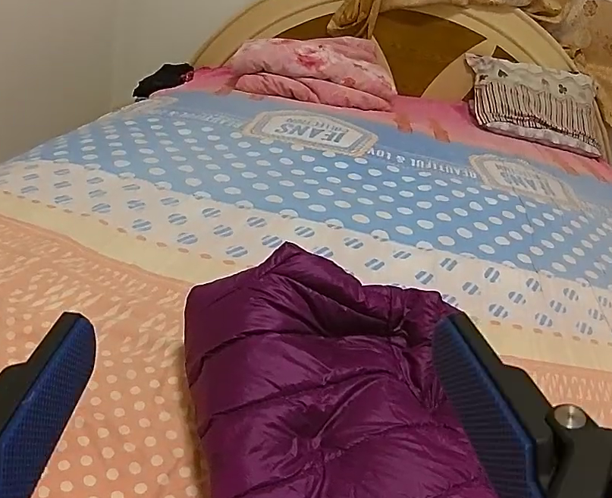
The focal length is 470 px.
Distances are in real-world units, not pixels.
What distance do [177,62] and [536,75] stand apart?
1564mm

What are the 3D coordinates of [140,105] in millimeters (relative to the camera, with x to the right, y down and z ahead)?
(-463, -398, 1221)

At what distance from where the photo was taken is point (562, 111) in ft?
4.963

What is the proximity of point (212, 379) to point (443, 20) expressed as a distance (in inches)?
68.65

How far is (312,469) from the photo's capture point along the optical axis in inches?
10.58

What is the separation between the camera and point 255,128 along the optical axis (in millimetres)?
1095

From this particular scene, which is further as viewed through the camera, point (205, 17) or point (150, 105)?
point (205, 17)

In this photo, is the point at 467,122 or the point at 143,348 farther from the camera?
the point at 467,122

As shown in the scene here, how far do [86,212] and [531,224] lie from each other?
2.613 feet

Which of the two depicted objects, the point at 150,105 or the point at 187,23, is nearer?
the point at 150,105

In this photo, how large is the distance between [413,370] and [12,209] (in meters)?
0.560

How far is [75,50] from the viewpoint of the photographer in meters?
1.755

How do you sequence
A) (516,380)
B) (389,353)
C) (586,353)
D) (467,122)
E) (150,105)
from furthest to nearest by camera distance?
(467,122)
(150,105)
(586,353)
(389,353)
(516,380)

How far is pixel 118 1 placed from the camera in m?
1.895

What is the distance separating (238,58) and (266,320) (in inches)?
50.65

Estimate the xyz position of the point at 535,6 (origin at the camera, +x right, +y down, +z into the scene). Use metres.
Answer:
(0.932, -0.908, 1.514)

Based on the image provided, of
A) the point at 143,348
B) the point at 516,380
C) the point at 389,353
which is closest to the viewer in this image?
the point at 516,380

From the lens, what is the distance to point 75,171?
72.8cm

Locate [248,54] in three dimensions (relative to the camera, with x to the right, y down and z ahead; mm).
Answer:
(-182, -631, 1434)

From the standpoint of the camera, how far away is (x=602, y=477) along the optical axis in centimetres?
6.1

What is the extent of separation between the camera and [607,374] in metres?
0.483

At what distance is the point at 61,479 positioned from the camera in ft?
0.900

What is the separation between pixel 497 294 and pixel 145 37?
1.983 m
